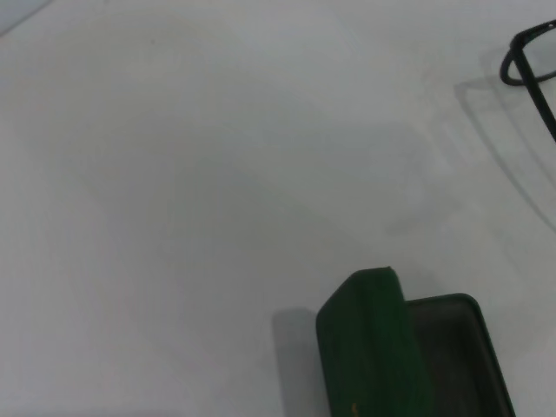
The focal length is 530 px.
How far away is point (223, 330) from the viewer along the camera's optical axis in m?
0.28

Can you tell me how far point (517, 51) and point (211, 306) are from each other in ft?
0.70

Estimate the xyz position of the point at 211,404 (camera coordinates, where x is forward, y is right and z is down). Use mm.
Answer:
(262, -30, 95)

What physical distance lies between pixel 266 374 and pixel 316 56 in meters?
0.21

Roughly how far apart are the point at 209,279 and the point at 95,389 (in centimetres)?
7.8

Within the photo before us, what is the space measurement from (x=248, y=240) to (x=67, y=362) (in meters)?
0.11

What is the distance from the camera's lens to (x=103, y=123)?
332 mm

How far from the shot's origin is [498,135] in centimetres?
32.2

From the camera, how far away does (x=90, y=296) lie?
11.27 inches

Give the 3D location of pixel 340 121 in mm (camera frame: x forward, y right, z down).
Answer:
(329, 42, -56)

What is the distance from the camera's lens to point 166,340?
27.6cm

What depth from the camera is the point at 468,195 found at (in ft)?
1.00

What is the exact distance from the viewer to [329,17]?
1.193ft

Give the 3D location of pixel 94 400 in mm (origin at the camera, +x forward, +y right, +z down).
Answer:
(264, -88, 94)

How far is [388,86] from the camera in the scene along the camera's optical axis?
1.112 ft

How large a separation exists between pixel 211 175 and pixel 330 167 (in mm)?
71

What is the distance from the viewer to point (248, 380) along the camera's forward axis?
0.875 feet
